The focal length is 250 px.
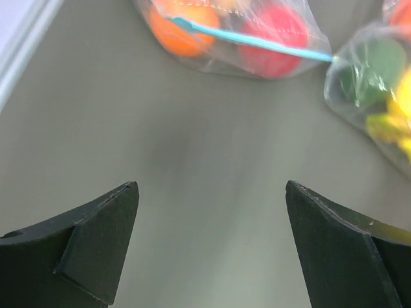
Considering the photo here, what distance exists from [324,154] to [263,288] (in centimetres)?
17.4

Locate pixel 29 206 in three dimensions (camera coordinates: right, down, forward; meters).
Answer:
(-0.191, 0.058, 0.276)

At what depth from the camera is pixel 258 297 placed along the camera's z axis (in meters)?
0.28

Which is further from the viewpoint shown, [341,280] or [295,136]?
[295,136]

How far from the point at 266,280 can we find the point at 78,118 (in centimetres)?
28.4

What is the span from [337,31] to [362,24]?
0.130ft

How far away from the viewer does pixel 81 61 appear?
0.31 meters

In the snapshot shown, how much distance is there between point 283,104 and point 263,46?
93 millimetres

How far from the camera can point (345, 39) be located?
33.8 centimetres

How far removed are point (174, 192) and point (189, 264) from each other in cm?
8.1

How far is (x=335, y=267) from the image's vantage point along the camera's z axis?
8.8 cm

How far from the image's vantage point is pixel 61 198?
0.28m

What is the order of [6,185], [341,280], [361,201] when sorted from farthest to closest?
[361,201] → [6,185] → [341,280]

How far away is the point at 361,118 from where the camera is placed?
29.3 centimetres

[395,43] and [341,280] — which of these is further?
[395,43]

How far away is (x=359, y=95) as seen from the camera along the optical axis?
27.8 centimetres

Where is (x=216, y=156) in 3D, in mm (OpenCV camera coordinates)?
(13, 3, 300)

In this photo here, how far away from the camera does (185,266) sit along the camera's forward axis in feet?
0.92

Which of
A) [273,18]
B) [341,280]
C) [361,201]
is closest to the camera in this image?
[341,280]

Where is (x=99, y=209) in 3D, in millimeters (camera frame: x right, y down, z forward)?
(-42, 22, 101)

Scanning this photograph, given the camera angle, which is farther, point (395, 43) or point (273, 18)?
point (395, 43)

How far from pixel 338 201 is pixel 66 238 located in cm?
30.5

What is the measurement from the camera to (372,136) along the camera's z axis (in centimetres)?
29.9
